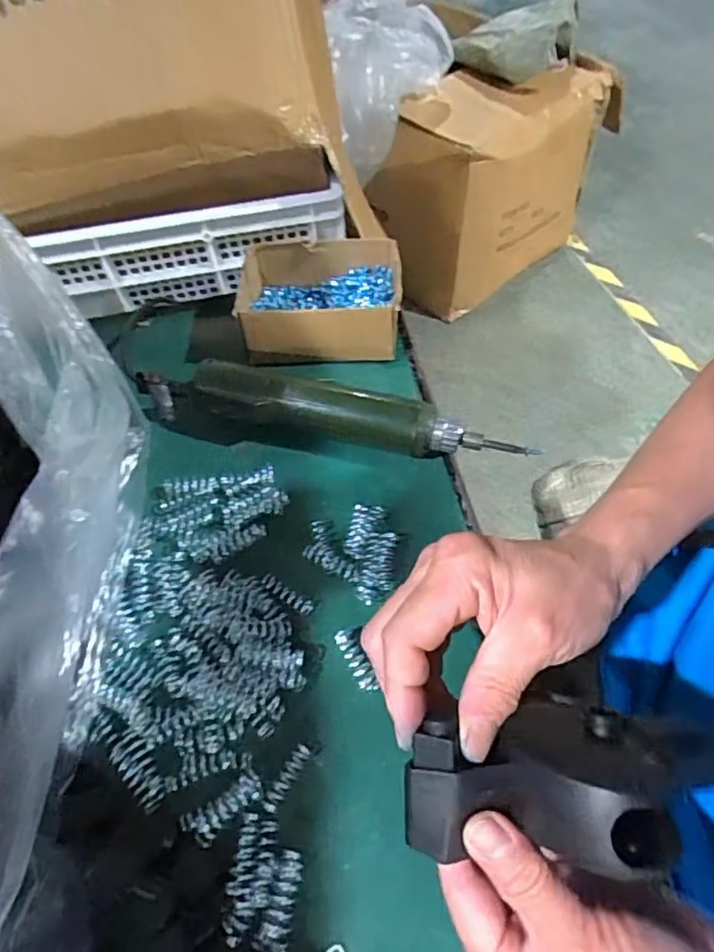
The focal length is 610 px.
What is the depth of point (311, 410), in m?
0.440
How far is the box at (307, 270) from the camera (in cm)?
52.0
